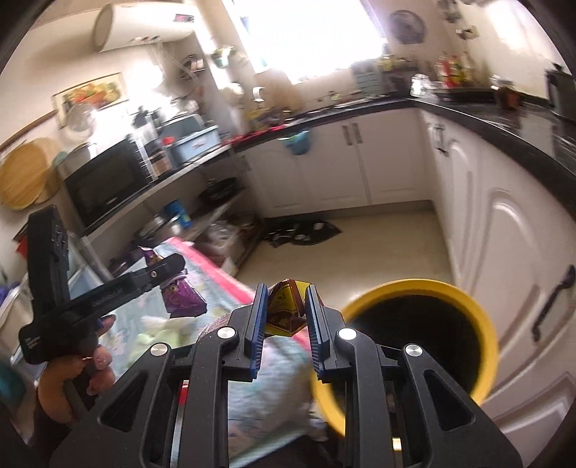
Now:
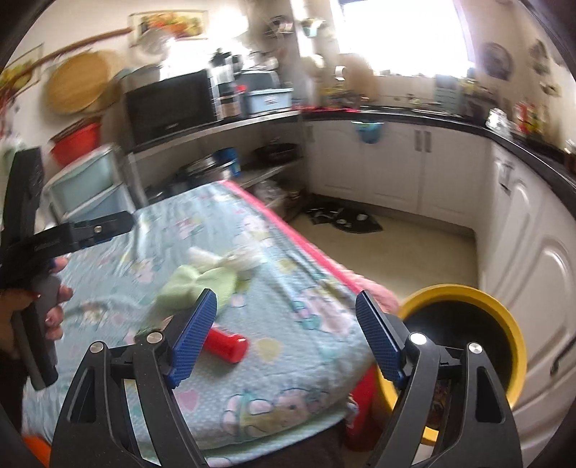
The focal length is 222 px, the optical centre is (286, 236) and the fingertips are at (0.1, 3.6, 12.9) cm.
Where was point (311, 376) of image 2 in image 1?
[239, 408]
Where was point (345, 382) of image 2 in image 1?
[276, 409]
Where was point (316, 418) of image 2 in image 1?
[263, 441]
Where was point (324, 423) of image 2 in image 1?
[278, 443]
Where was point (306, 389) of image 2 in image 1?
[238, 419]
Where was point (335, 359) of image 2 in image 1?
[257, 391]
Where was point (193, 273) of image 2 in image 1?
[147, 338]
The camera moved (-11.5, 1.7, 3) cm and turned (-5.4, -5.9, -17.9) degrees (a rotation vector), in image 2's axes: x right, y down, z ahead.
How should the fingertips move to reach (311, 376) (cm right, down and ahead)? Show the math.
Same point in image 1: (239, 408)
Lens distortion: too large to triangulate
Estimated depth ≈ 19.1 cm
Right of the camera ≈ 2.6 cm
Down from the camera ≈ 14.2 cm
Offset = (right, down, depth) − fingertips = (2.6, 14.2, 19.1) − (0.1, 3.6, 12.9) = (2.5, 10.6, 6.2) cm
Between the fingers? no
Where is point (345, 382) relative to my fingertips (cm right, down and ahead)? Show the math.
Same point in image 1: (276, 409)
Lens distortion: too large to triangulate
Estimated depth ≈ 19.6 cm
Right of the camera ≈ 6.5 cm
Down from the camera ≈ 16.0 cm
Offset = (right, down, depth) − fingertips = (6.5, 16.0, 19.6) − (0.1, 3.6, 12.9) = (6.4, 12.4, 6.7) cm
Between the fingers? no
